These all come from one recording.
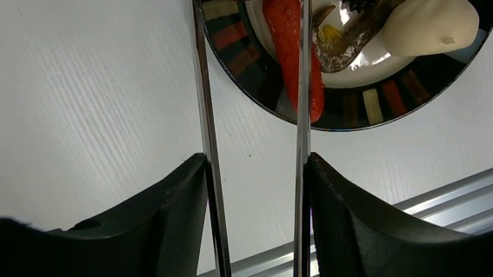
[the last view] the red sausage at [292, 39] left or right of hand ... right
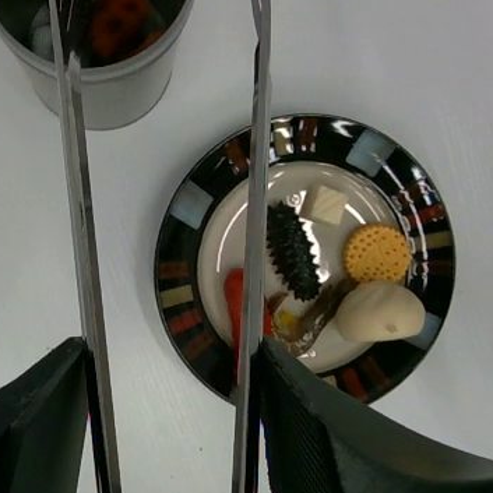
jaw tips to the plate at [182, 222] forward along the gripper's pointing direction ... 7.9 inches
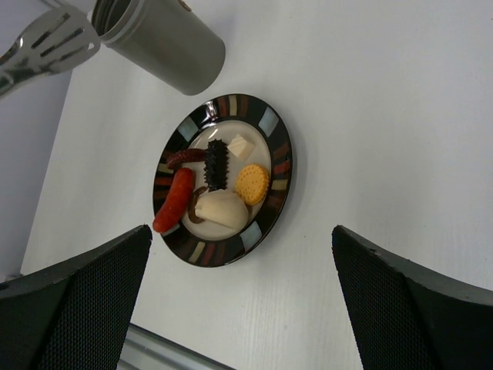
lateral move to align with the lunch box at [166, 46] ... left 3.9 inches
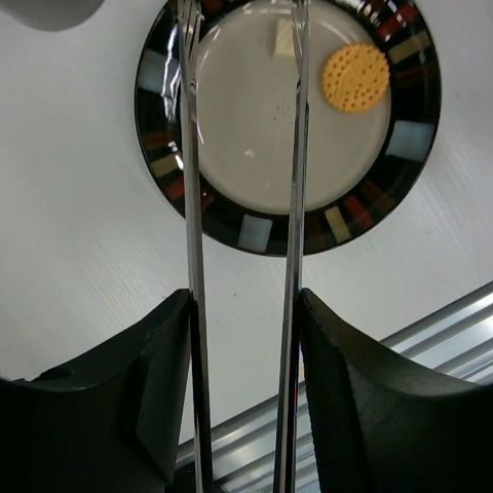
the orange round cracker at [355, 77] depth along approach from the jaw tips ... 7.9 inches
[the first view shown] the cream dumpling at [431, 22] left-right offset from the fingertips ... right 4.3 inches
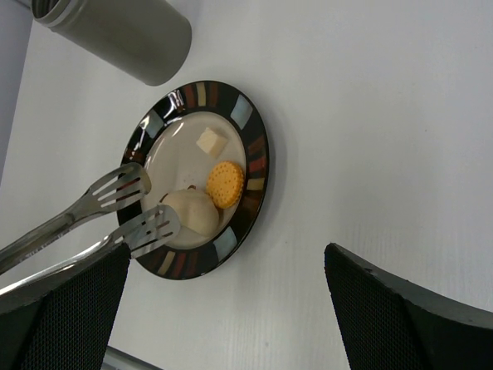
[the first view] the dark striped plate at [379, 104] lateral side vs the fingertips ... right
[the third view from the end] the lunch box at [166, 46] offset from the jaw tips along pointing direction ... 12.4 inches
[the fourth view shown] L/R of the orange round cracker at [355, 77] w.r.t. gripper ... right
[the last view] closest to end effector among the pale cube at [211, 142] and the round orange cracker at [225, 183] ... the round orange cracker
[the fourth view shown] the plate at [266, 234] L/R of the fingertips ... right
